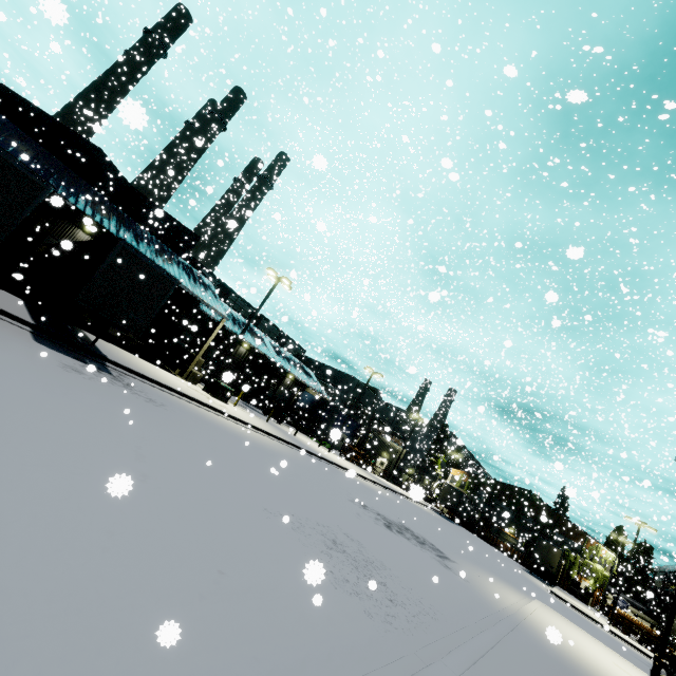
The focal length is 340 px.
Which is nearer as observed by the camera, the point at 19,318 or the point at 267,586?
the point at 267,586

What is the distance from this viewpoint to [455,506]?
45.7 m

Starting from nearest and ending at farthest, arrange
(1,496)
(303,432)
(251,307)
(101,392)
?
(1,496) < (101,392) < (303,432) < (251,307)

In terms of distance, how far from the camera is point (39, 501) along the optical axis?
427 cm

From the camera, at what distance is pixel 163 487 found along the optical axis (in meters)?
6.61

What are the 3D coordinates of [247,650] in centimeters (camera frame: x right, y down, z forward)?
(-104, 360, 390)

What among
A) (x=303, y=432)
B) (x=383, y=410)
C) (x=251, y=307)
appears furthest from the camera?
(x=383, y=410)

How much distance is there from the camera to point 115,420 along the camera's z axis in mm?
8656

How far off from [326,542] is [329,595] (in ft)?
9.29

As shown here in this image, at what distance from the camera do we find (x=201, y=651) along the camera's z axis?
353cm

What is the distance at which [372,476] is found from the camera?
38125 millimetres

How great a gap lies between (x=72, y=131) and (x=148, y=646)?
2971 centimetres

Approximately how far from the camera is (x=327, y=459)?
2773 cm

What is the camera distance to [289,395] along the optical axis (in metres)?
50.7

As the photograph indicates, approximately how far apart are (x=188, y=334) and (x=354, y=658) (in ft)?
121

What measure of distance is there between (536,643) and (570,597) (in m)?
38.2

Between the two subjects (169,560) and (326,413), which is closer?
(169,560)

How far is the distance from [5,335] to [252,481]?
8727 mm

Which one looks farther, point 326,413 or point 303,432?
point 326,413

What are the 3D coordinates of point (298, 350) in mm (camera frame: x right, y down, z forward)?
(-6284, 1927, 53625)

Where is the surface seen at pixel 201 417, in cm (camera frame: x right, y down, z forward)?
(-629, 366, 1553)

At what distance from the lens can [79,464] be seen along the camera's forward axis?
5.66 meters

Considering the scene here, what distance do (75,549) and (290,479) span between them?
10820 millimetres
